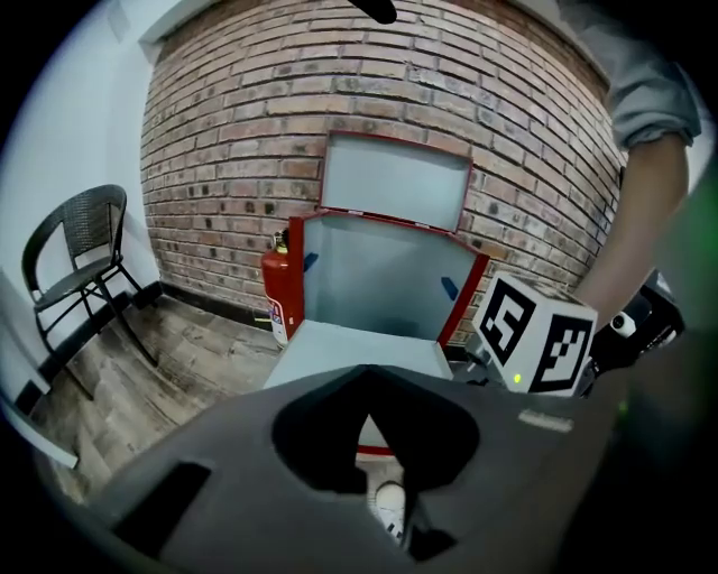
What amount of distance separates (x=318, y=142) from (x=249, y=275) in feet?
1.608

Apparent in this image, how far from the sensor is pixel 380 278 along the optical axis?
1.545 feet

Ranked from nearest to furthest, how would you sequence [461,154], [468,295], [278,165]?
1. [468,295]
2. [461,154]
3. [278,165]

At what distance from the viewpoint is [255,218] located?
0.452 m

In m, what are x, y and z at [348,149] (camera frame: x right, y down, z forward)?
(-0.034, -0.332, 0.351)

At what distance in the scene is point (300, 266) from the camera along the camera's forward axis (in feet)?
0.922

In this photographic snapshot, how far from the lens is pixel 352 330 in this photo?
34.5 centimetres

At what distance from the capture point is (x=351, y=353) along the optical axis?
0.282 m

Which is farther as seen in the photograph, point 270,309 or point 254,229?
point 254,229

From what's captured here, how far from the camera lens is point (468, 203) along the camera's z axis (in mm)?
385

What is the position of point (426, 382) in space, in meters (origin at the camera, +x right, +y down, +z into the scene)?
(0.031, 0.047, 0.071)

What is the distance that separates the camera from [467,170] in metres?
0.344

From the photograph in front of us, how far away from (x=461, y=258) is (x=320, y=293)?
39.5 cm

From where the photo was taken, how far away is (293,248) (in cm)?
26.5

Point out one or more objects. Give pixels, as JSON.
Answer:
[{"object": "wall", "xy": [371, 79]}]

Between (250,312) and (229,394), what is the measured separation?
33.1cm

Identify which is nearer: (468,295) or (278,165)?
(468,295)

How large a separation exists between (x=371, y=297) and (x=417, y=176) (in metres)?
0.353
